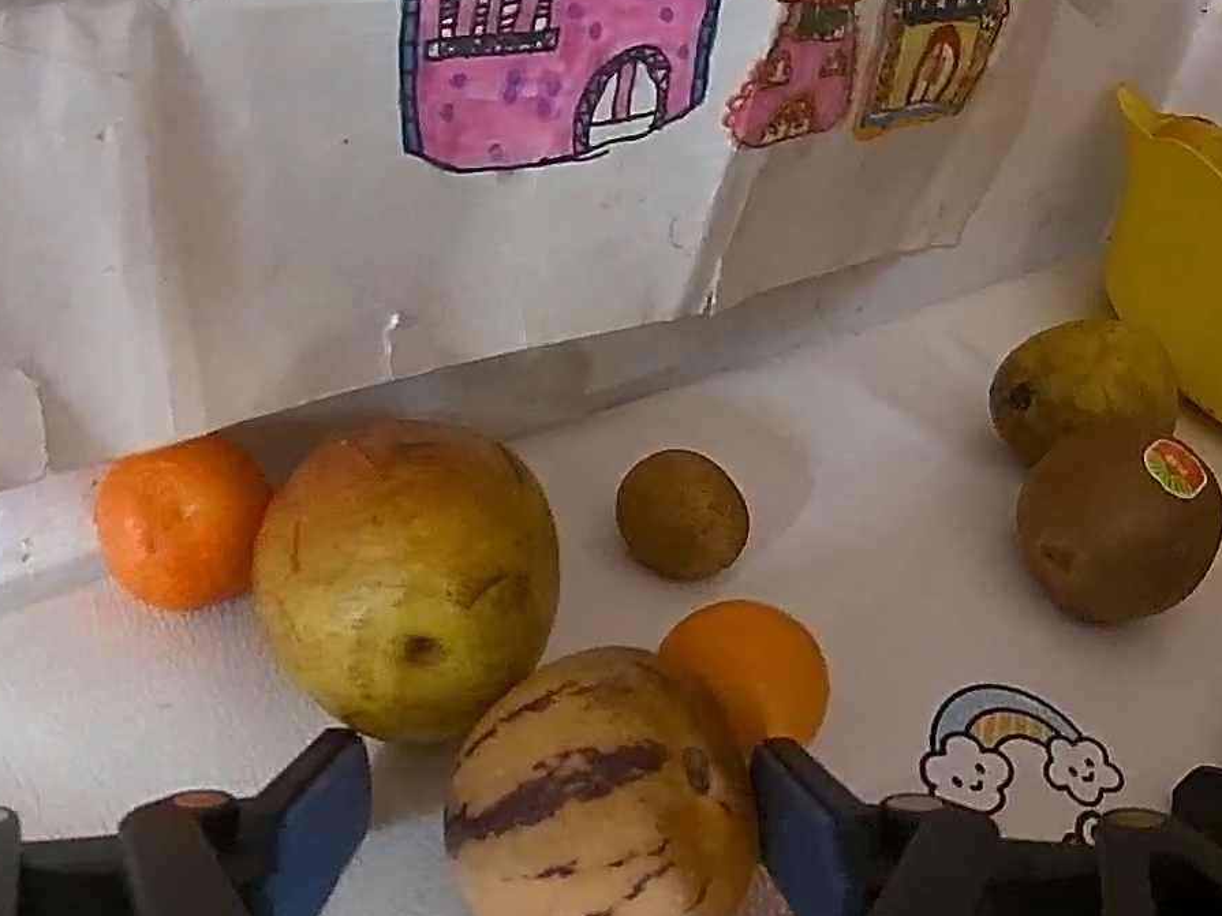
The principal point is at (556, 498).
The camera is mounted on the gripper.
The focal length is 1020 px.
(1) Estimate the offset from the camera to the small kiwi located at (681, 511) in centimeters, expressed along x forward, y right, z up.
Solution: [21.2, 2.6, 0.0]
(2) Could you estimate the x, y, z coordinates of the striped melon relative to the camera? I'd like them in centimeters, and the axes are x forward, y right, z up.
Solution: [12.5, 0.5, -3.8]
